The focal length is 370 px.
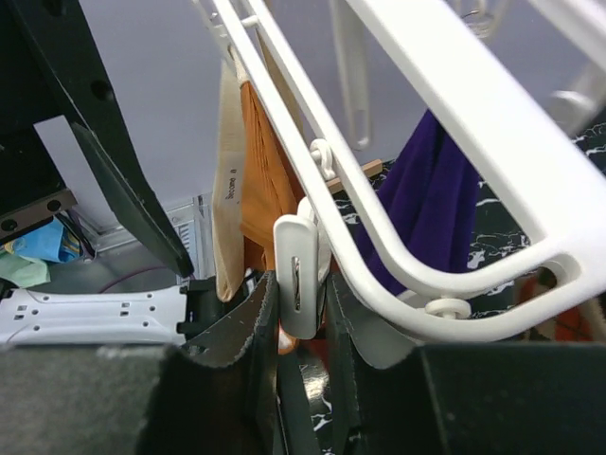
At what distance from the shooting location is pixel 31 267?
0.669 meters

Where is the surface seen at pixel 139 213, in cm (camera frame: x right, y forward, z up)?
(-6.6, 14.7, 0.7)

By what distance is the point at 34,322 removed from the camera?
0.387 m

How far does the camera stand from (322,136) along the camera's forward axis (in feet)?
0.383

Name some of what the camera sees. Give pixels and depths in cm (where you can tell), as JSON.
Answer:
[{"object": "orange-brown sock", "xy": [260, 161]}, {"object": "dangling white clip", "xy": [301, 275], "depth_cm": 12.1}, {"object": "purple sock", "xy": [436, 199]}]

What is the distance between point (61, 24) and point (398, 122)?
608 millimetres

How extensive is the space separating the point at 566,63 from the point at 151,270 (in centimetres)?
83.8

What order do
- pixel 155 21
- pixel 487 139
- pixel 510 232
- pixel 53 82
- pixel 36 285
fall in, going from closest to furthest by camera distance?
pixel 487 139 → pixel 53 82 → pixel 155 21 → pixel 510 232 → pixel 36 285

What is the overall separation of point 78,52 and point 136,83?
427 mm

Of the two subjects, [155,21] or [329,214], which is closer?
[329,214]

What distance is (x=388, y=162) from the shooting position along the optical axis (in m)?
0.686

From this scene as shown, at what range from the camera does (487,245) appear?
55.9 cm

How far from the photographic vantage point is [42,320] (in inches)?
15.34

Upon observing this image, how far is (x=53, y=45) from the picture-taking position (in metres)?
0.138

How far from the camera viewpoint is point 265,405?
6.1cm

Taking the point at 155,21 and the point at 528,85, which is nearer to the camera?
the point at 155,21

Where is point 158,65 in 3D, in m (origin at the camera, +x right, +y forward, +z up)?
(-0.205, 0.508, 0.229)

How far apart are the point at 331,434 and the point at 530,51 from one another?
764 millimetres
